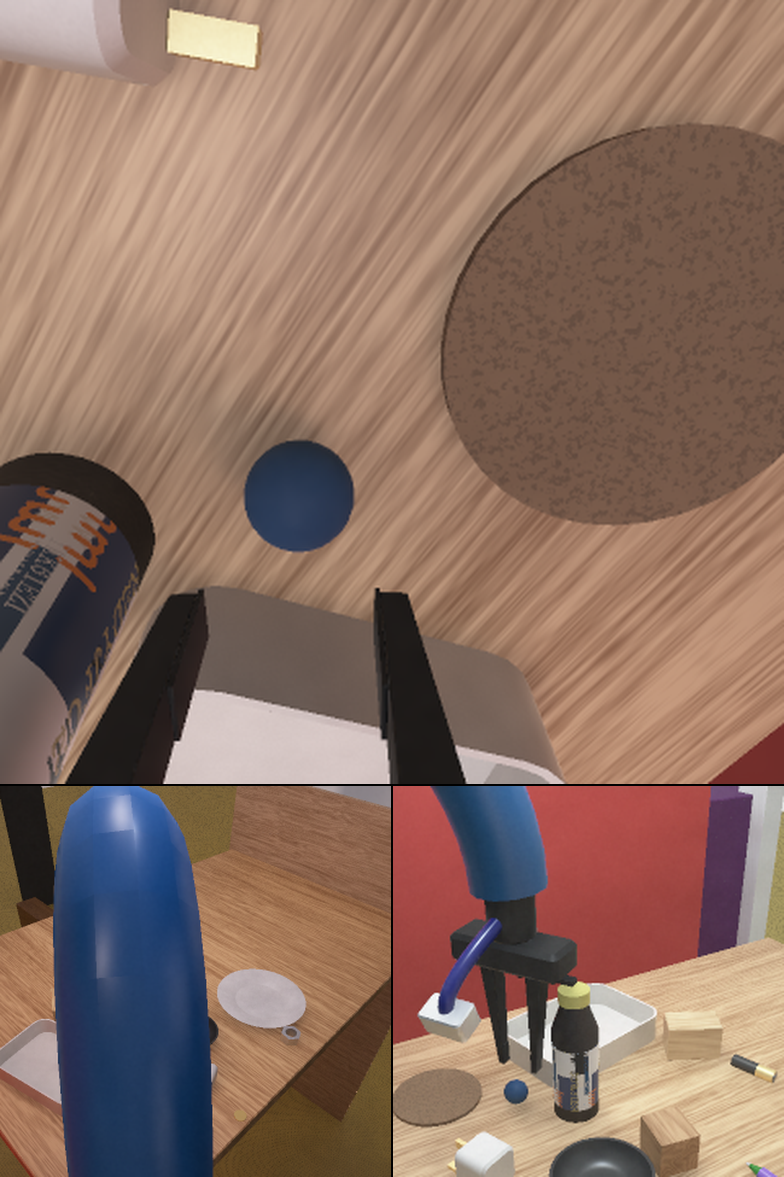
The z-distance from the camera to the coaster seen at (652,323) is 136 mm.
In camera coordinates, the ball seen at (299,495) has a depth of 121 mm.
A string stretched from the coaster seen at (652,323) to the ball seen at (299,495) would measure 86 mm.
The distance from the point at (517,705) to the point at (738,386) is 97 mm.
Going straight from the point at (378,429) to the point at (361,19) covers 85 mm.
